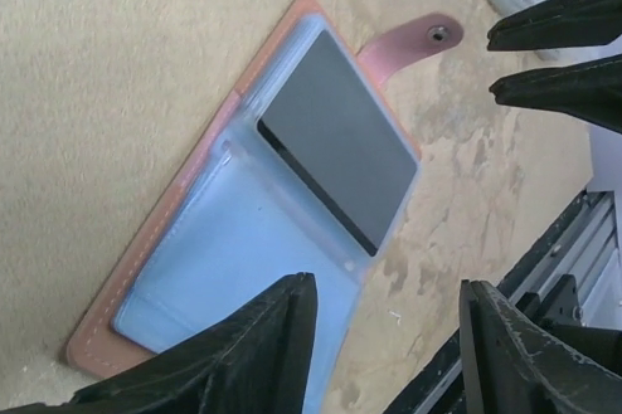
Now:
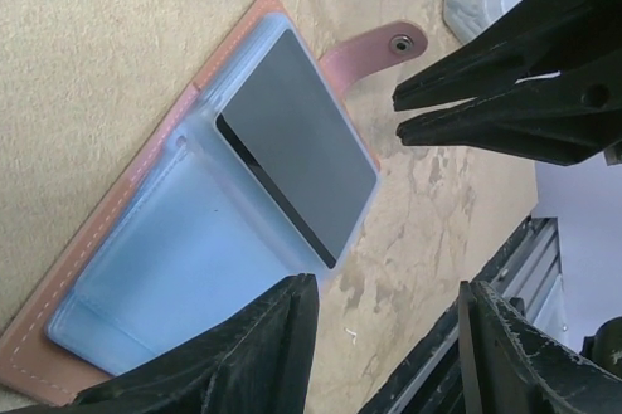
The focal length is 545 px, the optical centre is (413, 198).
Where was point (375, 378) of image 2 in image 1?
[420, 356]
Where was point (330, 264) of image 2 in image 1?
[371, 252]
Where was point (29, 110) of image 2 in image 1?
[89, 128]
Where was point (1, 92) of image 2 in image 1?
[65, 114]
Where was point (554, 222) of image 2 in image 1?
[611, 195]
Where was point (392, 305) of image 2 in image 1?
[436, 286]
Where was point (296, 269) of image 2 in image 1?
[338, 259]
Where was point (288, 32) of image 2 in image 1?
[324, 32]
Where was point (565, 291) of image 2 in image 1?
out of view
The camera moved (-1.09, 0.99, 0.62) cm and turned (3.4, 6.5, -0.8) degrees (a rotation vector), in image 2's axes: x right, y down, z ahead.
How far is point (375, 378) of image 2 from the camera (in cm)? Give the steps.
In image 1: (420, 356)
Lens distortion: small
With the camera's turn undone = (420, 356) rotated by (-3.4, -6.5, 0.8) degrees = (355, 392)
Parallax in x = 355 − 375 = -20 px
Pixels from centre = 355 − 413 = -58 px
Depth = (focal length × move right − pixels from centre × move ahead) / parallax = (545 × (-1.09) − (-58) × 0.62) / (-20) = (-594.05 − (-35.96)) / (-20) = -558.09 / (-20) = 27.9 cm
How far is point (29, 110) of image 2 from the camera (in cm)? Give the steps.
In image 1: (89, 128)
Lens distortion: small
With the camera's turn undone = (89, 128) rotated by (-3.4, -6.5, 0.8) degrees = (2, 151)
Parallax in y = 151 − 110 = 41 px
Pixels from centre = 151 − 198 = -47 px
Depth = (focal length × move down − pixels from centre × move ahead) / parallax = (545 × 0.99 − (-47) × 0.62) / 41 = (539.55 − (-29.14)) / 41 = 568.69 / 41 = 13.9 cm
